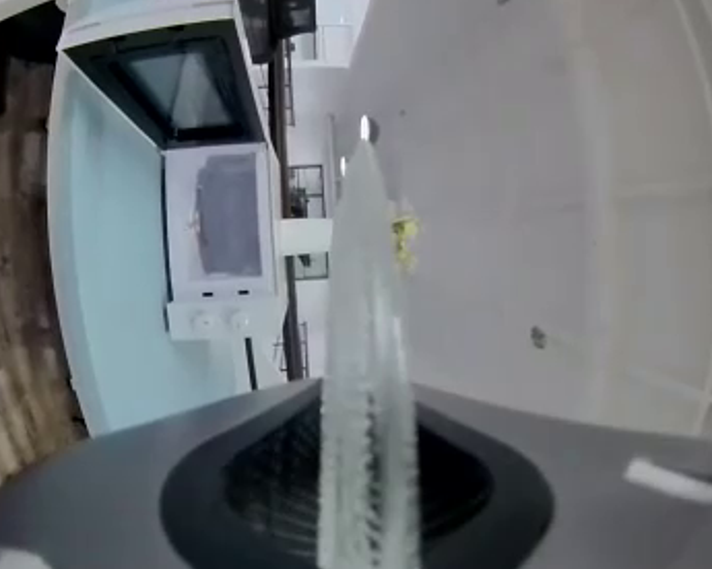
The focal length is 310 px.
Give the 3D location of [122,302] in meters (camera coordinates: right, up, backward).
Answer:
(-0.399, -0.043, -0.460)

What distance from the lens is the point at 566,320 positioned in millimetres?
2837

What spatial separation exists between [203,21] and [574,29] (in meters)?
3.259

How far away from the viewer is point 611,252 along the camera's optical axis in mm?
2285

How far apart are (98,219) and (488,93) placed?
3837mm

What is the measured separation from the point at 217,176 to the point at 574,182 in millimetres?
3104

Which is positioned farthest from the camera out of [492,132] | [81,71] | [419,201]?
[419,201]

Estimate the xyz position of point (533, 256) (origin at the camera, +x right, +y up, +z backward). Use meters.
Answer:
(1.931, 0.255, -3.154)

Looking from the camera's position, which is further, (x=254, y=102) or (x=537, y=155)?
(x=537, y=155)

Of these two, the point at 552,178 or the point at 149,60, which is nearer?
the point at 149,60

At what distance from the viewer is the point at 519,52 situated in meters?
2.432

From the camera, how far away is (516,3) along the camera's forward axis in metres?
2.145

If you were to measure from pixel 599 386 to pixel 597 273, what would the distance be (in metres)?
1.052

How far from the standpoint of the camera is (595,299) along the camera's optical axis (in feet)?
8.207

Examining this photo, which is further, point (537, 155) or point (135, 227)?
point (537, 155)

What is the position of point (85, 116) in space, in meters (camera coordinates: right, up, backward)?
(-0.403, 0.235, -0.322)

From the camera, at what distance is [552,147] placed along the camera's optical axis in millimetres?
2609

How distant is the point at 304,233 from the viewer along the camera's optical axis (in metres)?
0.767

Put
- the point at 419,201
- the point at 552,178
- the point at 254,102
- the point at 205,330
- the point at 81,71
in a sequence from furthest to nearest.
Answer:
the point at 419,201 → the point at 552,178 → the point at 205,330 → the point at 254,102 → the point at 81,71

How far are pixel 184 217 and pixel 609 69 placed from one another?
315.3cm

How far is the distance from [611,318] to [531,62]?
253.5cm

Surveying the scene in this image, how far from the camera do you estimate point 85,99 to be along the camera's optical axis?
31.5 centimetres

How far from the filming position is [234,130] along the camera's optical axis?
1.820 ft
